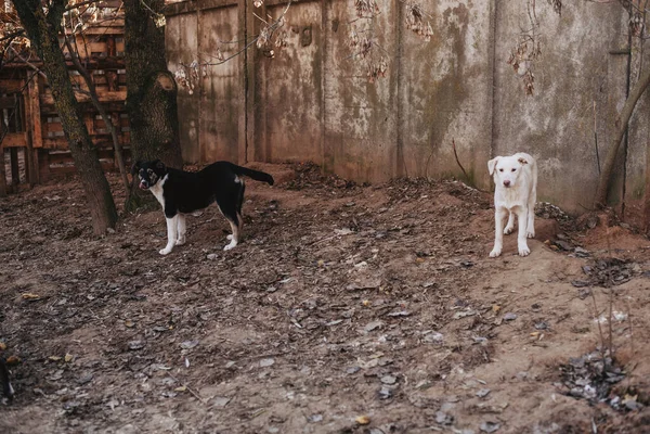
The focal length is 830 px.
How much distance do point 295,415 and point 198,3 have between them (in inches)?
367

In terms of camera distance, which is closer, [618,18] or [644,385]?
[644,385]

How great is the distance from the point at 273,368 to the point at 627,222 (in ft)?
12.7

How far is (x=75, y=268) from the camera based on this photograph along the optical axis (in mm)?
8977

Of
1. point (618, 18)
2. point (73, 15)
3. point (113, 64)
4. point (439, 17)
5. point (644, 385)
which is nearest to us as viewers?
point (644, 385)

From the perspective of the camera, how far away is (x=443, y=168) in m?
9.62

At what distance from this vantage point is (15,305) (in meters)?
7.92

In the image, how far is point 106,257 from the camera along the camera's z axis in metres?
9.18

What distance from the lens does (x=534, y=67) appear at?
27.8 ft

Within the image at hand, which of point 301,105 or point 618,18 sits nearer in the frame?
point 618,18

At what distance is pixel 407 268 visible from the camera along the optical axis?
24.7 feet

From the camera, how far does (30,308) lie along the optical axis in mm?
7816

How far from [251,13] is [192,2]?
5.69 feet

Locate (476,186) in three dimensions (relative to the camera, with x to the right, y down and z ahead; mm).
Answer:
(1696, -346, 9273)

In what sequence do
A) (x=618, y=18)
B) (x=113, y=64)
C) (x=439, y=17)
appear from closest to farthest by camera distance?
(x=618, y=18)
(x=439, y=17)
(x=113, y=64)

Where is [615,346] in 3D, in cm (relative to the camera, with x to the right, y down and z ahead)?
(194, 86, 550)

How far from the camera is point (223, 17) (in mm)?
12766

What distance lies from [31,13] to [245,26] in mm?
3459

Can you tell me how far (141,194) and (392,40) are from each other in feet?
12.0

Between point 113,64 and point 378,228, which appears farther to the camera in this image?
point 113,64

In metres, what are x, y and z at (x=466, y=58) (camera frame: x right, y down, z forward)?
(1.57, -1.76, 9.18)

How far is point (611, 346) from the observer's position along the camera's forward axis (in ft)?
17.9

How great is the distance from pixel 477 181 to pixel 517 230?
1421 mm
